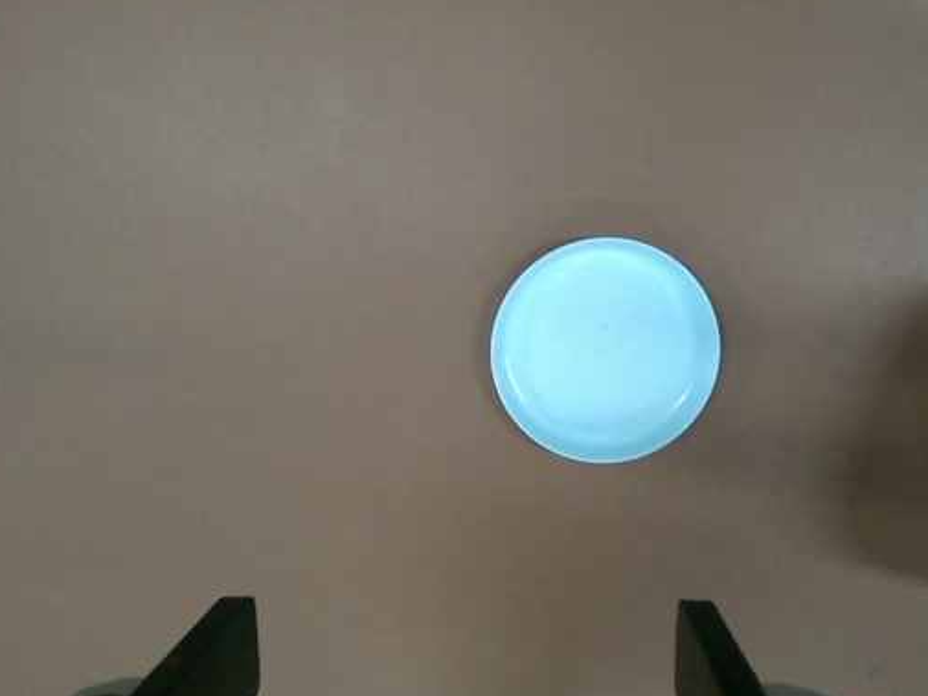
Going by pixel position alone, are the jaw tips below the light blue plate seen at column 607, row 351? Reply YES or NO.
YES.

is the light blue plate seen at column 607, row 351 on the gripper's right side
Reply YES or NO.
YES

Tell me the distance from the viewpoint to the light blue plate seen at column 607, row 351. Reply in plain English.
That's 59.3 cm.

